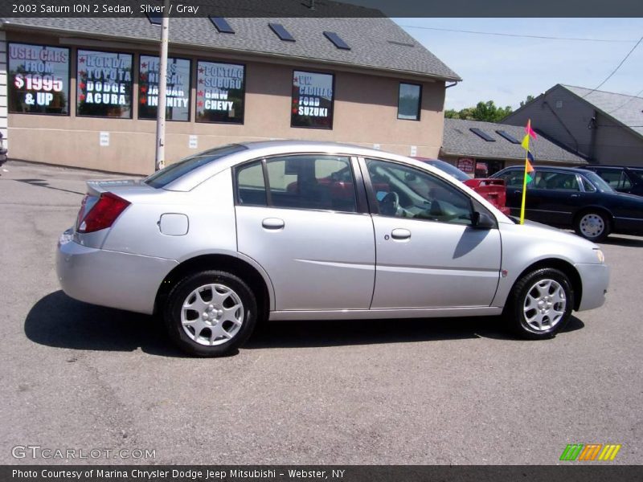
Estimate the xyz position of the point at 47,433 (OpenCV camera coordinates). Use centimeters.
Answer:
(-151, 106, 348)

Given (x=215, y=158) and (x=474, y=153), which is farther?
(x=474, y=153)

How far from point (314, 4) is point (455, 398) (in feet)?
74.6

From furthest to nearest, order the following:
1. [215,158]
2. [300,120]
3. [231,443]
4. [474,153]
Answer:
1. [474,153]
2. [300,120]
3. [215,158]
4. [231,443]

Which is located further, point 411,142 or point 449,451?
point 411,142

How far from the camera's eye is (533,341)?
5.70 meters

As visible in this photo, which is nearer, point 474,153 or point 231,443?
point 231,443

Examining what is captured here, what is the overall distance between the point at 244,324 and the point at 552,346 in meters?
2.77

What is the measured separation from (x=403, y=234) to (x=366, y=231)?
327 millimetres

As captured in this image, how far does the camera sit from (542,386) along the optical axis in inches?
182

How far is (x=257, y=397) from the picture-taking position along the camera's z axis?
4.16 meters

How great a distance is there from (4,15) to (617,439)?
17947 mm

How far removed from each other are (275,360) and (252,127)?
16.5 m

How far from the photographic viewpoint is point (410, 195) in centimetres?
531

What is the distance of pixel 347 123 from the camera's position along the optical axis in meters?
22.1

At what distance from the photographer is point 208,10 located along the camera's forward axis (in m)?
21.0

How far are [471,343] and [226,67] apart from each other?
16148mm

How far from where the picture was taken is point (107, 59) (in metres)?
18.3

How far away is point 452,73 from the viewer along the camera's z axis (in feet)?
76.1

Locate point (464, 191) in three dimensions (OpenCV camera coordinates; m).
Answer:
(1.23, -0.43, 5.45)

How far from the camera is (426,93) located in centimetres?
2350

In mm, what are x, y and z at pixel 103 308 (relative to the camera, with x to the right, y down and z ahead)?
(-1999, 615, 5785)

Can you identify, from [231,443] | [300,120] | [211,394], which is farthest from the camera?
[300,120]
